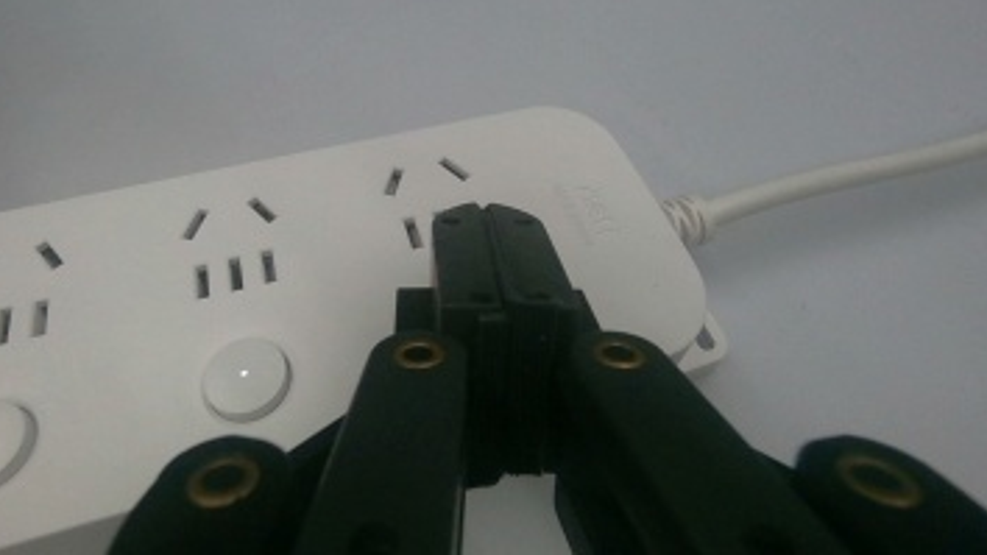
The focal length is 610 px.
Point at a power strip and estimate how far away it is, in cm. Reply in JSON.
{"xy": [76, 336], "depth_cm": 11.0}
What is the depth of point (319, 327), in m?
0.11
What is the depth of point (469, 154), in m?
0.14
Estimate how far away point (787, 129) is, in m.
0.19
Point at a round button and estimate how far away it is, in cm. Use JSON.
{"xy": [246, 372], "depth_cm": 10.4}
